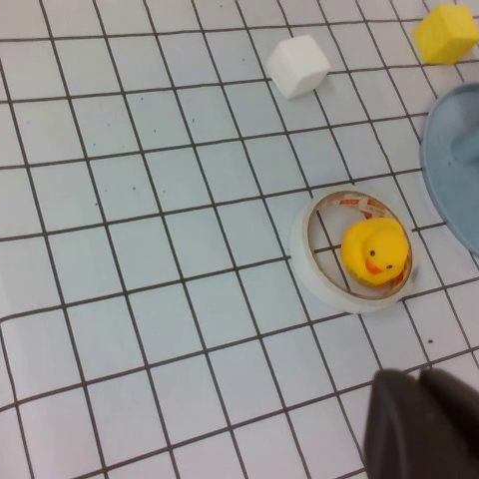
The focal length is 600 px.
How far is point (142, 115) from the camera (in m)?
0.380
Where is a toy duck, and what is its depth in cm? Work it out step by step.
Location: (373, 247)
Edge pixels: (342, 251), (408, 251)
Span in pixels = 408 − 342 = 66 px
Actual span ≈ 4.0 cm
Depth = focal length × actual span / span in pixels = 600 × 4.0 / 66 = 36.4 cm
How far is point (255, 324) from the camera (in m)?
0.355
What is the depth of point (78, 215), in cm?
34.4
